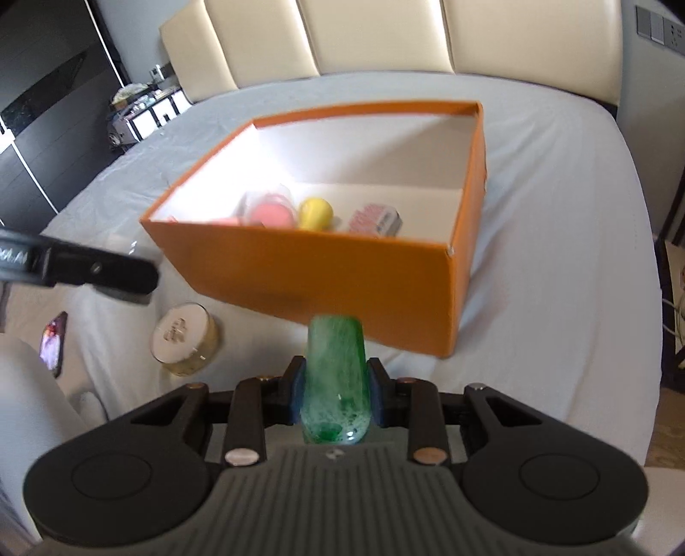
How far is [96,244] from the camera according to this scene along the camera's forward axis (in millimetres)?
555

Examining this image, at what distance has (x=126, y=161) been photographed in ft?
3.329

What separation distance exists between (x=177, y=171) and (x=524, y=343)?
77.3cm

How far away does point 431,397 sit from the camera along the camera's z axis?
83 millimetres

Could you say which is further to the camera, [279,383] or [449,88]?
[449,88]

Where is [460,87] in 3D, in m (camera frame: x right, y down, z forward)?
(0.282, -0.469, 0.602)

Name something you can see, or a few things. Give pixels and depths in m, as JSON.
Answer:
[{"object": "white sheet", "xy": [556, 240], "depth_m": 0.272}, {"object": "green bottle", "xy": [335, 377], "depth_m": 0.118}]

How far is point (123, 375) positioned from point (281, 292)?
232mm

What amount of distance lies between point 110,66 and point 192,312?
2467 mm

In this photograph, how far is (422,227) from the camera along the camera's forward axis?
0.326 m

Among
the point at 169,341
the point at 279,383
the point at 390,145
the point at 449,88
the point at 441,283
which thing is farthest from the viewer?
the point at 449,88

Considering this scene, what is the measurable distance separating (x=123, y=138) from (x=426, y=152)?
6.188 feet

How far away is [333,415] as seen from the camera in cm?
10.6

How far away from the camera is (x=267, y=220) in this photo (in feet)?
1.080

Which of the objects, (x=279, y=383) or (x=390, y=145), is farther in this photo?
(x=390, y=145)

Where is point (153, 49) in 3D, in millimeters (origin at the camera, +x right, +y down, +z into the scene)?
(-1138, -1465, 1297)

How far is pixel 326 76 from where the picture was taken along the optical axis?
0.905 metres

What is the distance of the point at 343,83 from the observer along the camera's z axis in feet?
2.618
